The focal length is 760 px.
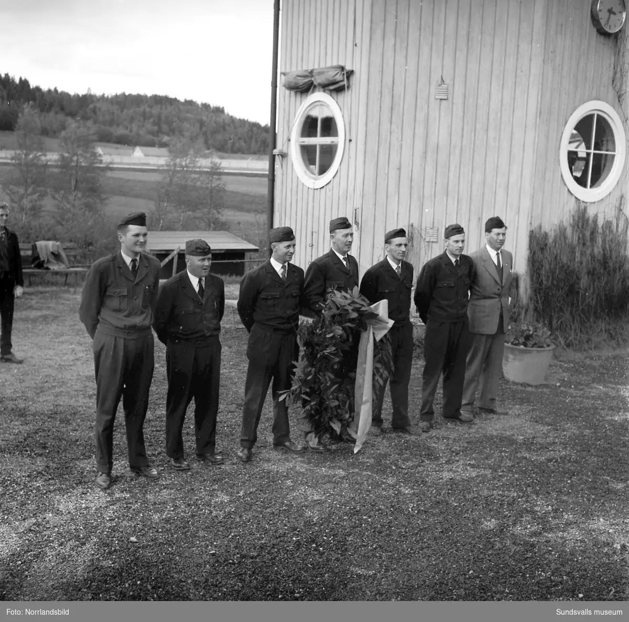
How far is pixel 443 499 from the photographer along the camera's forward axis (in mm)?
5109

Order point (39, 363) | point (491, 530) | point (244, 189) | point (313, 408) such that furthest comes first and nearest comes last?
point (244, 189) > point (39, 363) > point (313, 408) > point (491, 530)

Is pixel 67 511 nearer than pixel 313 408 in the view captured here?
Yes

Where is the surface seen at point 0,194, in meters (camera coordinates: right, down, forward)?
(-8.86, -3.29, 21.36)

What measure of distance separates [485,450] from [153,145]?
22.5 metres

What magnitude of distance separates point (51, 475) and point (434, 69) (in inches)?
264

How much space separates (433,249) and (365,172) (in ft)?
4.31

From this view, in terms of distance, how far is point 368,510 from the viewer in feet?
16.1

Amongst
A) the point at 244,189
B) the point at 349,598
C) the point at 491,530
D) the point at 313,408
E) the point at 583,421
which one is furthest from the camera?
the point at 244,189

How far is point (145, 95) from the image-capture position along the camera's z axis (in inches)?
1083

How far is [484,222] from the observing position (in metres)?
9.56

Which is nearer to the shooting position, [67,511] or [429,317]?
[67,511]

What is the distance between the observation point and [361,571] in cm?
407

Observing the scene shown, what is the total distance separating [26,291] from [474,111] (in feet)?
28.8

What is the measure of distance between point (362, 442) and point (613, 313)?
212 inches

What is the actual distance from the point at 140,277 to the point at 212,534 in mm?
1769

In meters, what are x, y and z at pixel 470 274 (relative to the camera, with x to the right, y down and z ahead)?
(1.44, -0.34, 6.98)

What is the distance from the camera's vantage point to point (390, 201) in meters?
9.70

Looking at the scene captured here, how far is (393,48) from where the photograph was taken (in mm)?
9453

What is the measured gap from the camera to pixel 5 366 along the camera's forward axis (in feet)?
28.0

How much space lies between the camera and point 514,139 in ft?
30.7

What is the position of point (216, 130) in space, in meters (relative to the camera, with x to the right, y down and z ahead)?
(-3.60, -6.66, 27.91)

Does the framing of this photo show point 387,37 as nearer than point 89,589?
No
